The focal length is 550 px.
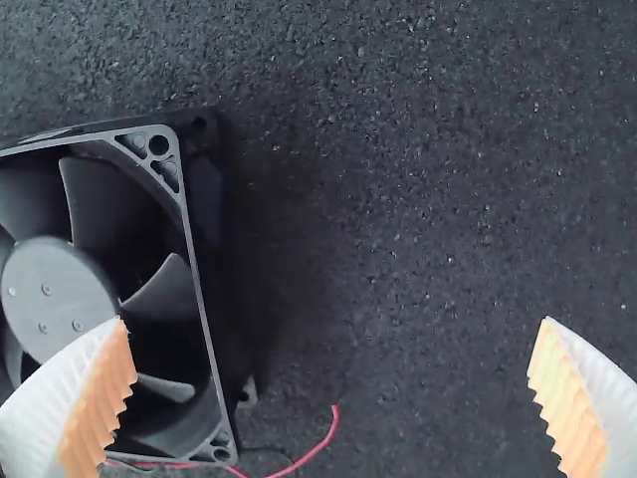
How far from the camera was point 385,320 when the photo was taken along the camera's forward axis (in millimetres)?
153

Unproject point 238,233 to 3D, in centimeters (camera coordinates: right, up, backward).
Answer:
(-2.4, 0.5, -14.8)

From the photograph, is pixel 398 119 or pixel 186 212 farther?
pixel 398 119

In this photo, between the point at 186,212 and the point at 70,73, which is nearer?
the point at 186,212

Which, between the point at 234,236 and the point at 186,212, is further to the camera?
the point at 234,236

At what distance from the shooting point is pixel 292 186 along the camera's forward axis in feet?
0.468

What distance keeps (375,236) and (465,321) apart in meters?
0.036

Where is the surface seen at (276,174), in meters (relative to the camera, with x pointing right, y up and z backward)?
(-0.013, 0.020, -0.142)

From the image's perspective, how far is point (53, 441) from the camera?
88 millimetres

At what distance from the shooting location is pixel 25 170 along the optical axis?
12.1 centimetres

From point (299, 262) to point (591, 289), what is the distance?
86 mm

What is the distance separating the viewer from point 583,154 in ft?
0.434

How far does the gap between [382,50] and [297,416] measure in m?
0.113

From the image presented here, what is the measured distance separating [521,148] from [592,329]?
0.061m

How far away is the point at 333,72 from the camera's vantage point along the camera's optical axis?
13.2cm

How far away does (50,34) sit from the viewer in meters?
0.132

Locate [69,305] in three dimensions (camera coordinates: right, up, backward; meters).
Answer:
(-0.067, -0.014, -0.128)

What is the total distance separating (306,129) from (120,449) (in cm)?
10.6

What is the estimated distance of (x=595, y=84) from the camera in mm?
125

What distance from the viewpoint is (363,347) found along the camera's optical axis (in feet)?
0.515

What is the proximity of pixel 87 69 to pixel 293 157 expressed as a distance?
66 millimetres
